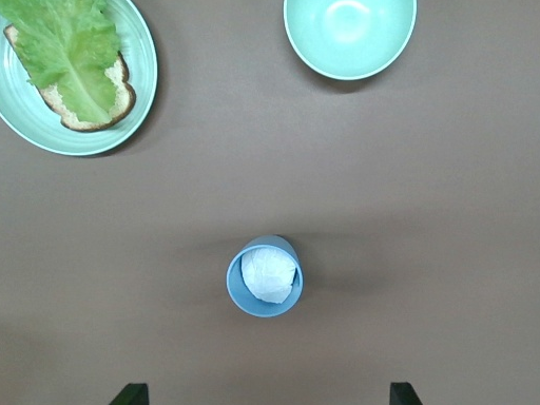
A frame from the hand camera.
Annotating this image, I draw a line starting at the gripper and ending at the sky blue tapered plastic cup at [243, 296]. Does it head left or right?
Left
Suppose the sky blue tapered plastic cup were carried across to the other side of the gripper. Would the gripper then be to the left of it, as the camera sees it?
Yes
